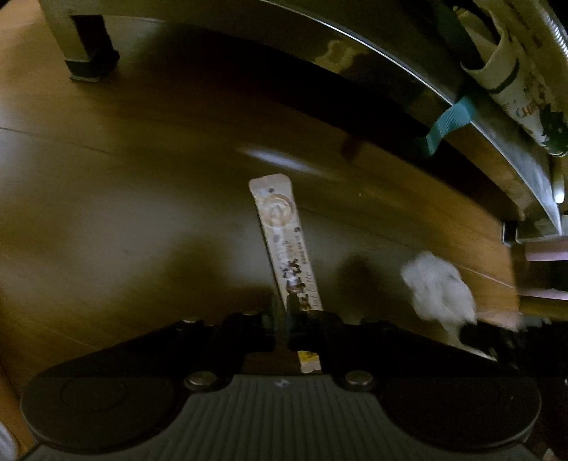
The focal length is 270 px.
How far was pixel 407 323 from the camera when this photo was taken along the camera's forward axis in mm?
229

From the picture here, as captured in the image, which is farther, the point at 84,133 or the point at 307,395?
the point at 84,133

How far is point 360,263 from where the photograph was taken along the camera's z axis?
0.213m

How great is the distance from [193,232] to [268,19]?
0.137 meters

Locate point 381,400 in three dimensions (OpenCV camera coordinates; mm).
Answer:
(23, 38, 50)

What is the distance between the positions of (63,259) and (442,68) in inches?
11.18

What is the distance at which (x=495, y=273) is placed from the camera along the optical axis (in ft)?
0.966

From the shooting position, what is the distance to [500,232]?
0.305 meters

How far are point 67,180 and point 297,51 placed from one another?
172 millimetres

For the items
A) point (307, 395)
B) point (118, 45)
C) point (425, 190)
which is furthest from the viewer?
point (425, 190)

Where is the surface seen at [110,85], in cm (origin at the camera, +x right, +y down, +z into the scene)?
(-13.5, -11.7, 15.3)

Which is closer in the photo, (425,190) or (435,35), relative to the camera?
(435,35)

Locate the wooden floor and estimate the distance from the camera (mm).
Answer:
[124,212], 157 mm

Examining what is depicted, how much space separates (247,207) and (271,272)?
4.8 centimetres

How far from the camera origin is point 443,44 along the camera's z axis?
0.129 m

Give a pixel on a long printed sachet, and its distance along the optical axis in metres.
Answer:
(284,244), 0.187 metres

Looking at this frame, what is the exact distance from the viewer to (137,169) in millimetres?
161

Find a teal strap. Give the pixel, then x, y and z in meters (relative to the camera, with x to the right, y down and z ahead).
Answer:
(447,124), at (0.101, -0.067, 0.128)

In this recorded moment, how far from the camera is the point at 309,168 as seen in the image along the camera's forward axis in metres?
0.203

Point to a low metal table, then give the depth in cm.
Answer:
(355, 57), 10.8 cm

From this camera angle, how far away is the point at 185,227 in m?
0.170
